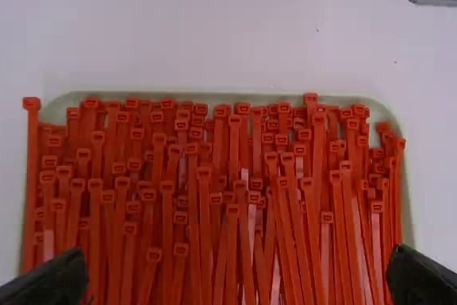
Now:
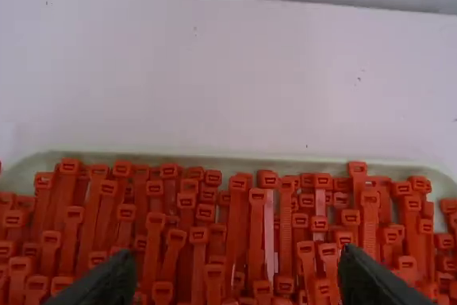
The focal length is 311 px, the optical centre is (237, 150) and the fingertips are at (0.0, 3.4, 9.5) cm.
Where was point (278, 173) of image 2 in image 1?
[250, 104]
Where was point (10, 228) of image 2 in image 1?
[53, 147]
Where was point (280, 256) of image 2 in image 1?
[252, 163]
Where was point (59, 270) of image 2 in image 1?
[91, 175]
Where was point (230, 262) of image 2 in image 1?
[216, 168]
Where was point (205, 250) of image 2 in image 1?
[197, 159]
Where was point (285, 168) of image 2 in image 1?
[256, 101]
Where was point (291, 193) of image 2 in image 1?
[260, 118]
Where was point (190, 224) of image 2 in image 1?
[184, 141]
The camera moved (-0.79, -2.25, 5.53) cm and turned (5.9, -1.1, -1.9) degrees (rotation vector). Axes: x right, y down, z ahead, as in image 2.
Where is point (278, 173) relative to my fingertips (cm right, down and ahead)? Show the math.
Match in image 1: (250, 104)
Lens distortion: small
With the camera's turn undone = (250, 104) rotated by (-5.9, 1.1, 1.9) degrees = (257, 137)
Disparity in y = 137 - 173 = -36 px
Pixels from centre = 137 - 150 = -13 px
Depth = (focal length · move down - pixels from centre · move ahead) / disparity = (311 · (-2.25) - (-13) · 5.53) / (-36) = (-699.75 - (-71.89)) / (-36) = -627.86 / (-36) = 17.4 cm
Right of the camera = (x - centre x) · depth / focal length = (278 - 237) · 17.4 / 311 = 2.3 cm
Down from the camera = (y - centre y) · depth / focal length = (173 - 150) · 17.4 / 311 = 1.3 cm
From the fingertips = (right, down, depth) - fingertips = (2.3, 1.3, 17.4) - (0.0, 3.4, 9.5) = (2.3, -2.1, 7.9) cm
Between the fingers? no
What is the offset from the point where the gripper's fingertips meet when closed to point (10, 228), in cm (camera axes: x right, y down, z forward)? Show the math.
Match in image 1: (53, 147)
Lens distortion: small
With the camera's turn undone = (53, 147) rotated by (-5.9, 1.1, 1.9) degrees = (60, 173)
Disparity in y = 173 - 228 = -55 px
Pixels from centre = 173 - 150 = 23 px
Depth = (focal length · move down - pixels from centre · move ahead) / disparity = (311 · (-2.25) - 23 · 5.53) / (-55) = (-699.75 - 127.19) / (-55) = -826.94 / (-55) = 15.0 cm
Right of the camera ≈ -11.1 cm
Down from the camera ≈ 3.8 cm
From the fingertips = (right, down, depth) - fingertips = (-11.1, 3.8, 15.0) - (0.0, 3.4, 9.5) = (-11.1, 0.4, 5.5) cm
Between the fingers? no
